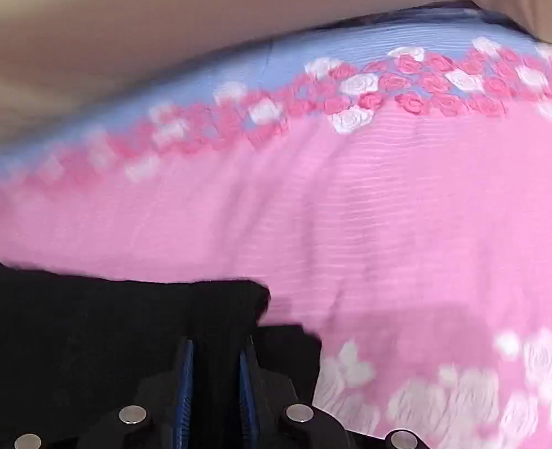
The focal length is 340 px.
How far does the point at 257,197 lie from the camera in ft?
0.755

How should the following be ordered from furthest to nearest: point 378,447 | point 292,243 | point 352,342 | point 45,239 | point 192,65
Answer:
point 192,65, point 45,239, point 292,243, point 352,342, point 378,447

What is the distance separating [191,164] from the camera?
0.275m

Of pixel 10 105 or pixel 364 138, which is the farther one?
pixel 10 105

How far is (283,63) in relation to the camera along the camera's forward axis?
351 mm

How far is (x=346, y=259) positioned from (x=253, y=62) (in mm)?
283

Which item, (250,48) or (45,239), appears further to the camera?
(250,48)

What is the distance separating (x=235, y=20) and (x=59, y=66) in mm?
255

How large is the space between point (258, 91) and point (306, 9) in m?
0.137

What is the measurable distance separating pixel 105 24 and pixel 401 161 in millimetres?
352

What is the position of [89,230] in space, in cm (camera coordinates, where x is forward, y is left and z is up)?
(26.1, 15.7, -0.2)

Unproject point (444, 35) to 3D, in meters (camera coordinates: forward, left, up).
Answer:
(0.303, -0.194, 0.210)

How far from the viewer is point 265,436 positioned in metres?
0.068

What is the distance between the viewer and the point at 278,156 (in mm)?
248

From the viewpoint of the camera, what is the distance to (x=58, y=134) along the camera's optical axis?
478 mm

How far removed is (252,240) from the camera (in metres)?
0.211

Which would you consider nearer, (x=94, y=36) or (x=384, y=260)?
(x=384, y=260)

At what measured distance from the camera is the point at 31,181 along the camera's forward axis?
394 mm

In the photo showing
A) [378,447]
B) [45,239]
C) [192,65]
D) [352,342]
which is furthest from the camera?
[192,65]

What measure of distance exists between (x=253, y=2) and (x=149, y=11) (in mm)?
115

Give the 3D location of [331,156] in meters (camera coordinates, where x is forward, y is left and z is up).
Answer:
(0.235, -0.039, 0.047)

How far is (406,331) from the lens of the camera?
16.4 centimetres

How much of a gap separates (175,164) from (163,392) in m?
0.233
